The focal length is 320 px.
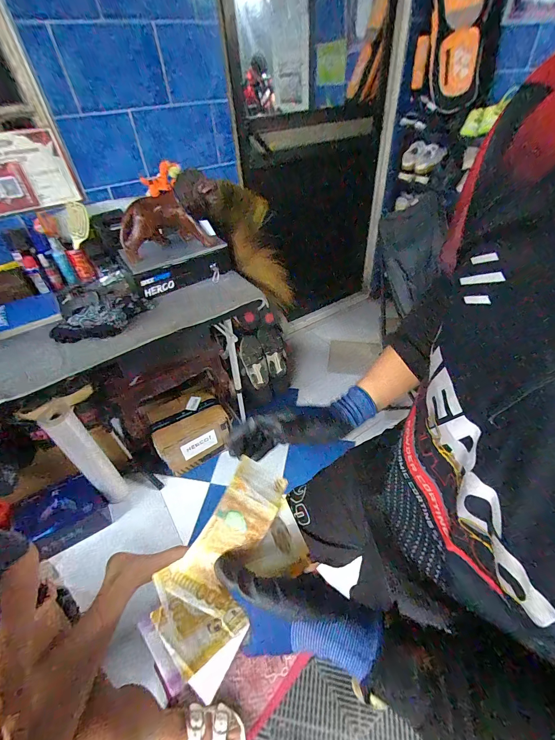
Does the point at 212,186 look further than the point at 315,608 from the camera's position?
Yes

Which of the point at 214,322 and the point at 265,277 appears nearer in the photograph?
the point at 214,322

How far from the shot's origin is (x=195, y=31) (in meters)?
0.81

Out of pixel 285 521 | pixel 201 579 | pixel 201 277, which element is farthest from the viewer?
pixel 201 277

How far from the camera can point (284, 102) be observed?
2.21 meters

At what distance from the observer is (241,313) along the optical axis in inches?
40.63

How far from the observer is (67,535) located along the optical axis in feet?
3.66

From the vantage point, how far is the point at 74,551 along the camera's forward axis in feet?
3.68

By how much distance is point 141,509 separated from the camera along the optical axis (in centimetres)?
127.7

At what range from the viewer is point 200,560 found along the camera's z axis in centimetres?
33.5

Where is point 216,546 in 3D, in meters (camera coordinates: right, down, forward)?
(-0.066, 0.191, 0.342)

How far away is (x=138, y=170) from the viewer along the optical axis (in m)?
1.23

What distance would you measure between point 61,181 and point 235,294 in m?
0.67

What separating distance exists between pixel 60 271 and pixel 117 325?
0.41 m

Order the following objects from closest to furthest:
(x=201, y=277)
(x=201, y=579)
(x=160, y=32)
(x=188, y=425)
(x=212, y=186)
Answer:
(x=201, y=579), (x=160, y=32), (x=212, y=186), (x=201, y=277), (x=188, y=425)

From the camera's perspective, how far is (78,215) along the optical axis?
104.8 cm

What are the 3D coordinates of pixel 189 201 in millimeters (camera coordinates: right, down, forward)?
(-266, -511, 961)

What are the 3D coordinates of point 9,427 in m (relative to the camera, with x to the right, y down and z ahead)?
(-0.840, 0.180, 0.994)

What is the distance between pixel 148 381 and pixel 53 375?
410mm

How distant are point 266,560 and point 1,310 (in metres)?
1.06

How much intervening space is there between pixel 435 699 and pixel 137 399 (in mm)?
1162

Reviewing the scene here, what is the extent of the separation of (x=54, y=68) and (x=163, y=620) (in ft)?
4.57

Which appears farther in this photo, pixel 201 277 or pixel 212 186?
pixel 201 277
